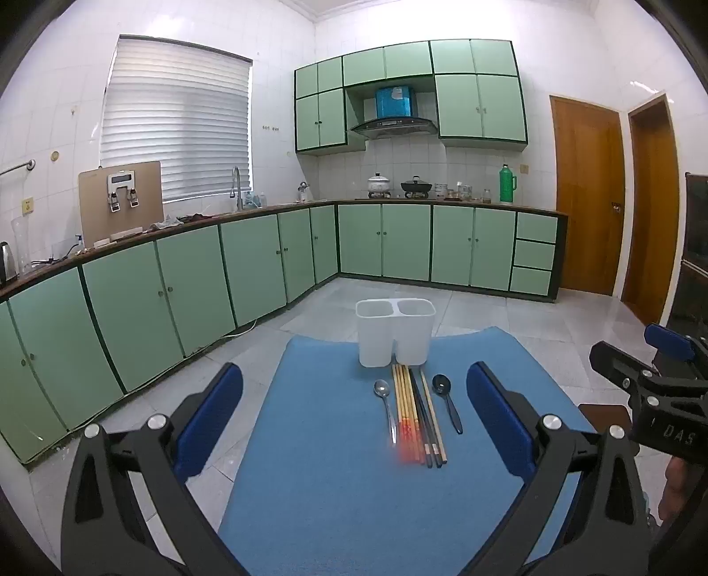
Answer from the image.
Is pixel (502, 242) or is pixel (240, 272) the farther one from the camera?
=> Pixel (502, 242) is the more distant one.
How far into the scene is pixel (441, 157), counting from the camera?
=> 2.46 metres, roughly.
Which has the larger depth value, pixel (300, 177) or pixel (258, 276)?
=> My answer is pixel (300, 177).
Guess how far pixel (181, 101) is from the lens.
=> It's roughly 1.37 metres from the lens.
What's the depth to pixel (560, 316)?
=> Around 1.71 metres.
